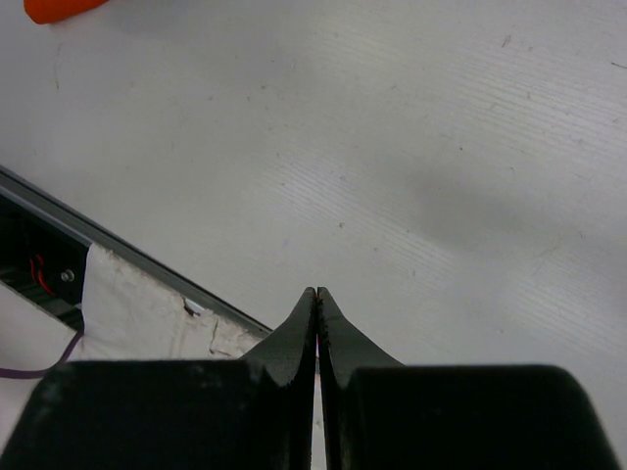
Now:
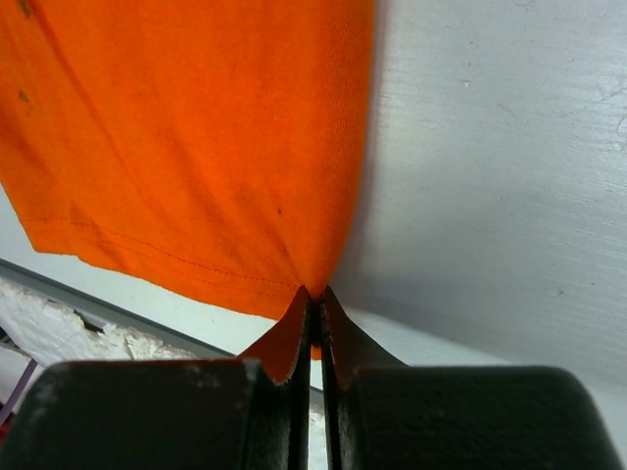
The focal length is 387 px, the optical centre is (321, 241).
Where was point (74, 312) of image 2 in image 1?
[180, 296]
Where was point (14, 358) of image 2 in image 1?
[51, 328]
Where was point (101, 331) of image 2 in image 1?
[197, 314]
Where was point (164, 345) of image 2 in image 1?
[249, 331]
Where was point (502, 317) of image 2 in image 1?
[472, 339]
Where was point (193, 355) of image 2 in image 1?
hidden
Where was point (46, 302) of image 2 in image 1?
[159, 283]
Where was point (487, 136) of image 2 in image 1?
[485, 259]
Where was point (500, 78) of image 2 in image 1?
[495, 241]
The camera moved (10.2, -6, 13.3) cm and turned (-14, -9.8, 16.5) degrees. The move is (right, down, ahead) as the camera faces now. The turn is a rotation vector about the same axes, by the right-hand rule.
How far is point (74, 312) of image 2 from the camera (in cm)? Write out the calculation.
In image 1: (180, 296)
Lens distortion: small
Corrected for the turn = (180, 296) rotated by (14, 9.8, -16.5) degrees = (259, 228)
Parallax in x = 259 - 74 = 185 px
Pixels from centre = 259 - 321 = -62 px
Depth = (focal length · move right - pixels from centre · move ahead) / parallax = (387 · 10.2 - (-62) · 13.3) / 185 = (3947.4 - (-824.6)) / 185 = 4772 / 185 = 25.8 cm
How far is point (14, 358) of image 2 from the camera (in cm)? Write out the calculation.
In image 1: (51, 328)
Lens distortion: small
Corrected for the turn = (51, 328) rotated by (14, 9.8, -16.5) degrees = (165, 284)
Parallax in x = 165 - 14 = 151 px
Pixels from centre = 165 - 321 = -156 px
Depth = (focal length · move right - pixels from centre · move ahead) / parallax = (387 · 10.2 - (-156) · 13.3) / 151 = (3947.4 - (-2074.8)) / 151 = 6022.2 / 151 = 39.9 cm
